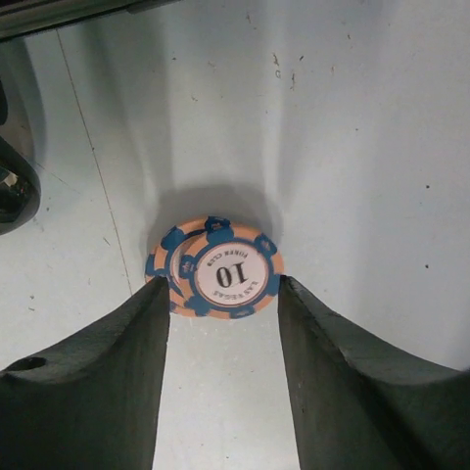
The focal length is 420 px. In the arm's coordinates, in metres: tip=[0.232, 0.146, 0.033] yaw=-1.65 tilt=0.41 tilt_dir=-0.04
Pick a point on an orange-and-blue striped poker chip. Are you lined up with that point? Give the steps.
Orange-and-blue striped poker chip: pixel (231, 264)
Going straight down, the gripper lands at: (223, 270)
Offset right in the image ≈ 0.003 m
Offset up in the image ≈ 0.002 m
Image right, in the arm's axes = (cos(yaw), sin(yaw)) = (cos(-1.65), sin(-1.65)) = (-0.079, -0.997)
Image up, in the arm's axes = (-sin(yaw), cos(yaw)) = (0.997, -0.079)
Move = offset right · image right + offset up · image up = 0.003 · (-0.079, -0.997) + 0.002 · (0.997, -0.079) = (0.002, -0.003) m
Goal = tip + move = (0.232, 0.146) + (0.002, -0.003) = (0.234, 0.143) m
Distance to move = √(0.002² + (-0.003)²) = 0.004 m
Lined up (within 0.02 m)? 0.004 < 0.02, so yes
